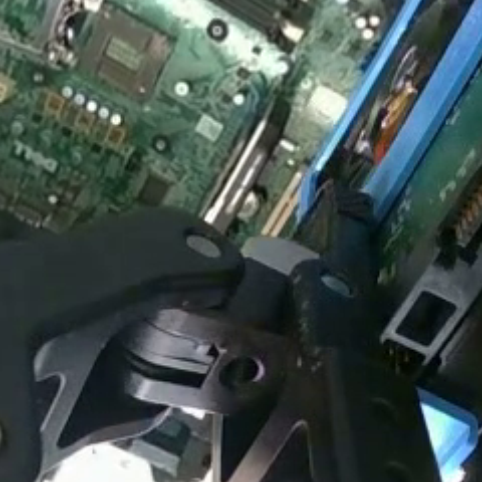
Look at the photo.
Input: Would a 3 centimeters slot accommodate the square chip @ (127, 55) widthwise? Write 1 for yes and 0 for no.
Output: 0
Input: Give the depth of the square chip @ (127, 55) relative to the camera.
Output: Its depth is about 430 millimeters.
